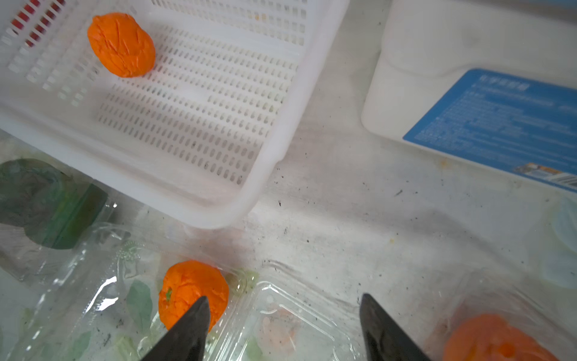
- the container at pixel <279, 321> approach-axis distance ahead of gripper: 71 mm
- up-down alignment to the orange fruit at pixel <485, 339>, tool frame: Down by 73 mm
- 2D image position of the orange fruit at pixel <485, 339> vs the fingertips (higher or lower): Lower
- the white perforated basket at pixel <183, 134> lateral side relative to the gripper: Left
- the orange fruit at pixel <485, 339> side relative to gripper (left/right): Right
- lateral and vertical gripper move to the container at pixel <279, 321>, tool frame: Left by 5 mm / down by 126 mm
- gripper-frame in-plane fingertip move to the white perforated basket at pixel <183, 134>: Left by 138 mm / up by 25 mm
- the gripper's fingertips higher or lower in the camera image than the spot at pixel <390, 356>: Higher
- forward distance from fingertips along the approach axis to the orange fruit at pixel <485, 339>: 27 mm
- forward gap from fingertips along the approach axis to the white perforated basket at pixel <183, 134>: 213 mm
